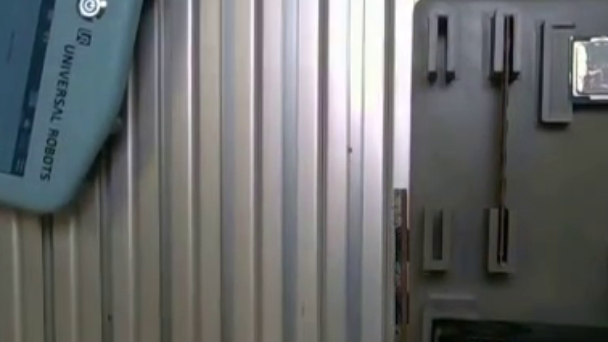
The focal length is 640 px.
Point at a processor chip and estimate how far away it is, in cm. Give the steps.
Position in the image: (600, 60)
Endpoints: (603, 37), (603, 101)
Apparent size = 101 - 37 = 64 px
Real size ≈ 3.5 cm
Depth = focal length × real size / apparent size = 640 × 3.5 / 64 = 35.0 cm
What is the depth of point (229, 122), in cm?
38.9
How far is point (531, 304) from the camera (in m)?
0.369
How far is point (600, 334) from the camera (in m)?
0.317
